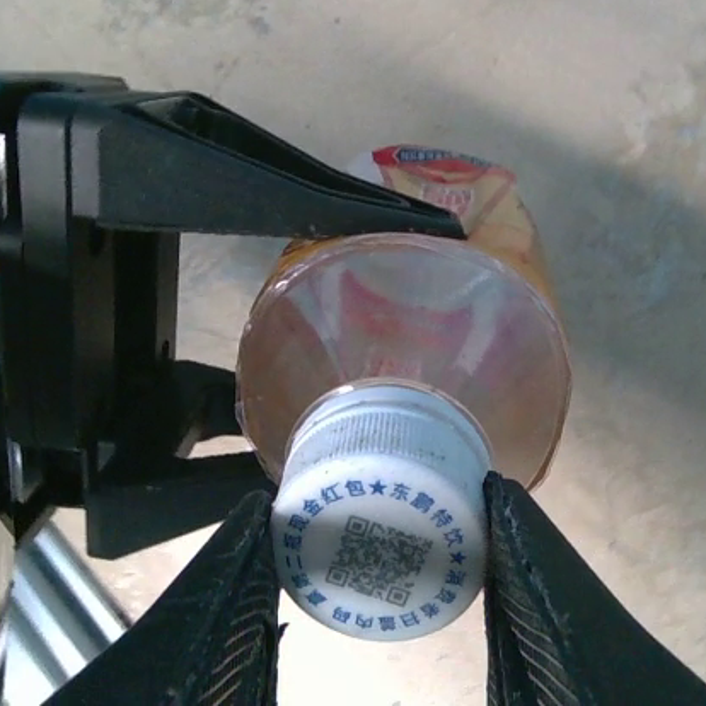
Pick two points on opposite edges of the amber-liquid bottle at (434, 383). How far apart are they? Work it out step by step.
Real span: about 6.4 cm
Opposite edges: (245, 432), (564, 350)
Apparent span = sqrt((564 - 245)^2 + (432 - 350)^2) = 329 px
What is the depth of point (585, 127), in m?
0.312
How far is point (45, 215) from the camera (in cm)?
12.2
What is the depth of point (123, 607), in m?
0.300
